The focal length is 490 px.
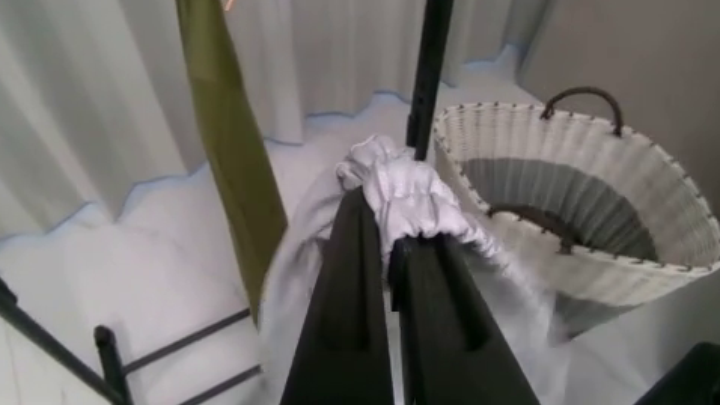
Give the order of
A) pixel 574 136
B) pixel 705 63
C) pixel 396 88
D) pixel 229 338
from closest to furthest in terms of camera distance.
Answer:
1. pixel 574 136
2. pixel 229 338
3. pixel 705 63
4. pixel 396 88

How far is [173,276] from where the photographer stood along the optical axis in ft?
4.02

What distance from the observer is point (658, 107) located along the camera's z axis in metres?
1.42

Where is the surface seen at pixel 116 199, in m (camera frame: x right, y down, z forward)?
(-0.677, -0.008, 1.328)

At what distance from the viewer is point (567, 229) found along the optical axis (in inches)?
45.75

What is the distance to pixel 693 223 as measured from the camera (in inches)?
33.39

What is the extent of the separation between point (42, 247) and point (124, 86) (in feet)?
1.64

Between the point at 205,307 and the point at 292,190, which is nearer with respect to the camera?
the point at 205,307

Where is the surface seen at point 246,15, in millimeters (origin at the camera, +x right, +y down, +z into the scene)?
(-280, -458, 1195)

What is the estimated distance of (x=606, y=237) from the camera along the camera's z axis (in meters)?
1.08

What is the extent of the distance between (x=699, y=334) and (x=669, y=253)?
41.2cm

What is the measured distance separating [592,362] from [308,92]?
104.7cm

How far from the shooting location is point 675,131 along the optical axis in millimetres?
1408

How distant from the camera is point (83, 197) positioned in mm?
1323

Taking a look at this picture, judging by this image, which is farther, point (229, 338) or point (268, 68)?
point (268, 68)

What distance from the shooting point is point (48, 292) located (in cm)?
118.5

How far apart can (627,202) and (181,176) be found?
1.15 metres

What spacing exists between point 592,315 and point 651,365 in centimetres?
34.3

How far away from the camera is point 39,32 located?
3.235 feet

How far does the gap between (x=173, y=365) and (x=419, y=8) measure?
3.792 feet

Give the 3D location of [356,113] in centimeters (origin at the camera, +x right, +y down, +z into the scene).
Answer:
(-1.5, -29.2, 162.7)

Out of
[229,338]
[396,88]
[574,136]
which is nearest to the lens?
[574,136]
